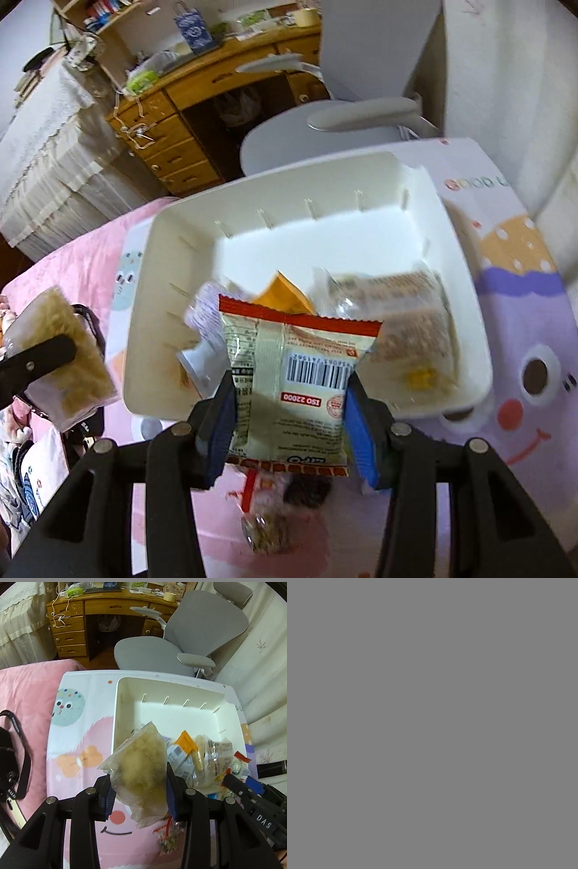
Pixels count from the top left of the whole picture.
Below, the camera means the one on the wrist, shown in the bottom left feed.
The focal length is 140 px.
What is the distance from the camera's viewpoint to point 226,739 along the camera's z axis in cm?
33.2

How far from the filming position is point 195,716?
1.219ft

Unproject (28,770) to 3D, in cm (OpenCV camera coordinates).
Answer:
(-38.0, 14.5, 31.0)

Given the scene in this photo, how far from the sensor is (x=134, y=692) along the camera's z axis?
1.048ft

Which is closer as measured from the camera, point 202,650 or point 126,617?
point 202,650

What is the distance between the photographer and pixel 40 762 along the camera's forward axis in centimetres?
35.4

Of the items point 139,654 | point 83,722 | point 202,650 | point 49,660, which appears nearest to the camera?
point 83,722

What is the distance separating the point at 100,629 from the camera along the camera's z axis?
1.12 m

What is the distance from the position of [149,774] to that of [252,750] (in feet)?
1.60

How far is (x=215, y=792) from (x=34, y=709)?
0.64 m

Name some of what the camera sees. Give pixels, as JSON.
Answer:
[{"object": "clear crumbly-snack bag", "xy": [139, 767]}]

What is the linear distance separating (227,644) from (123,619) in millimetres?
1107

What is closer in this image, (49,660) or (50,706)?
(50,706)

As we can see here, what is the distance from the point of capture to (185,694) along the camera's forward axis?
328mm

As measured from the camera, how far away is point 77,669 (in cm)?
55.3

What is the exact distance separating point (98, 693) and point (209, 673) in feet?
1.92

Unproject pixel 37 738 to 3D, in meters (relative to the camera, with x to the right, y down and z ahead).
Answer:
(-0.375, 0.042, 0.373)

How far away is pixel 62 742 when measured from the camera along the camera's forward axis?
0.904 ft
